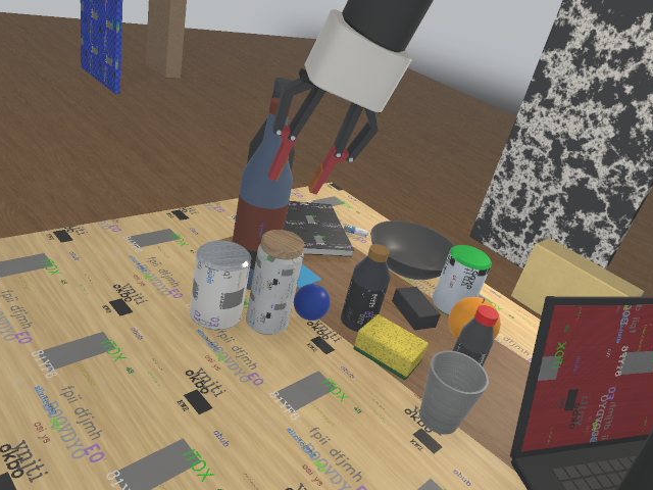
How much extra depth does the sponge at [390, 346] have over the cup at [447, 400] in inches? Tell me briefly.
Answer:
About 4.4 inches further away.
Work out how far the bottle at [366, 288] is from the camera's viewpoint. [inches] Tell me briefly.
Answer:
Approximately 31.7 inches.
what is distance between the jar at [274, 281] and the sponge at [390, 346]
[inches] Tell me briefly.
Answer:
Looks like 7.5 inches.
